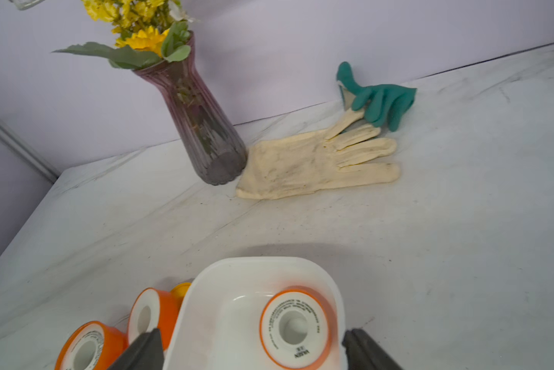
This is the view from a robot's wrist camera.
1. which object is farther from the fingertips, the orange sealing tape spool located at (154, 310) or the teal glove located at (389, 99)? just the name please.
teal glove
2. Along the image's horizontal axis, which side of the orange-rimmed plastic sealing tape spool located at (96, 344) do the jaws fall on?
right
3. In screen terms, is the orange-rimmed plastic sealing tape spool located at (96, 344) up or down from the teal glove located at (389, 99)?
down
